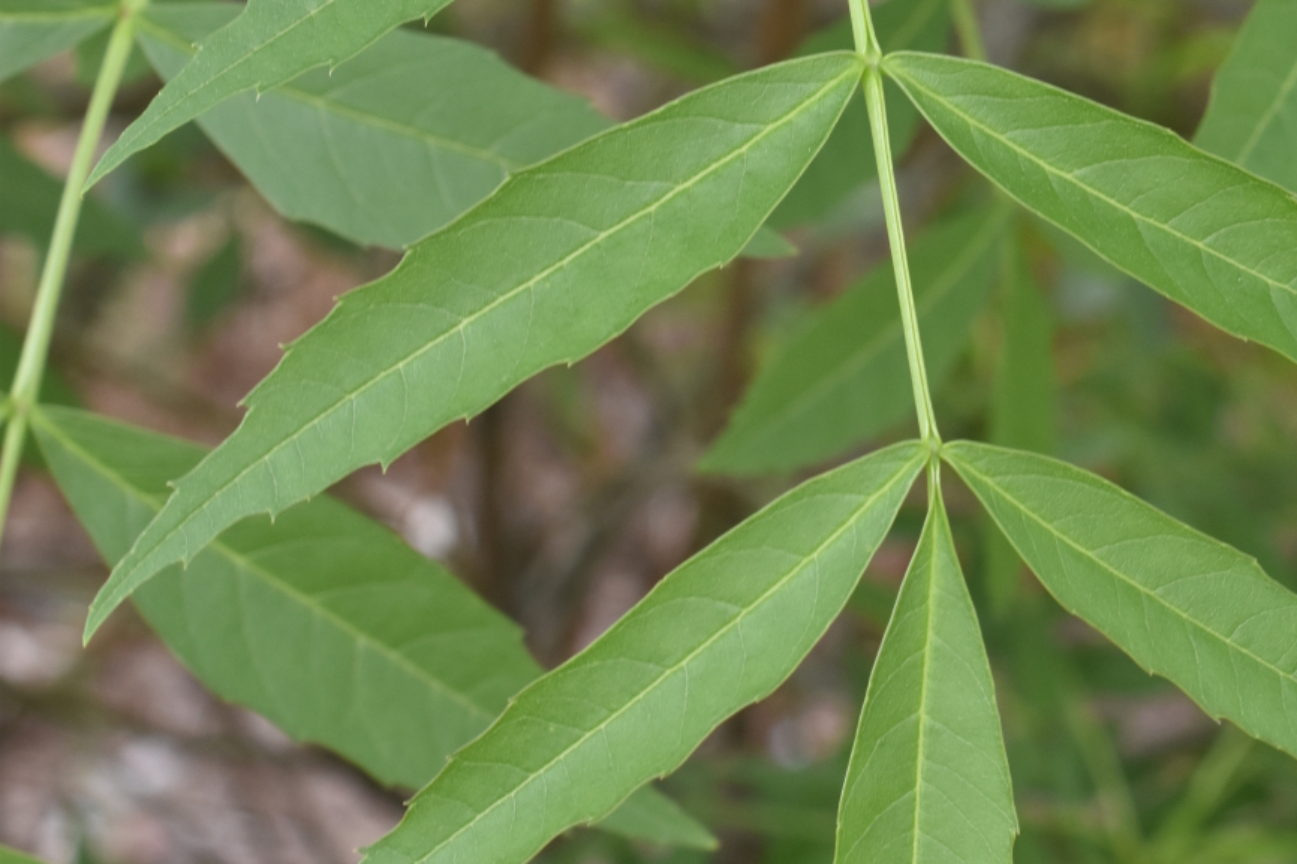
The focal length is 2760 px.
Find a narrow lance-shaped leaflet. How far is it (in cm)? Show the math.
Pixel: (511, 297)
Endpoints: (90, 620), (855, 62)
Span in pixels = √((855 - 90)² + (620 - 62)²) = 947 px
Real span ≈ 7.2 cm
Depth = focal length × real span / span in pixels = 2760 × 7.2 / 947 = 21.0 cm
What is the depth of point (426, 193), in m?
0.248
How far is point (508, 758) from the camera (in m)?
0.200
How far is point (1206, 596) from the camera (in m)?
0.208
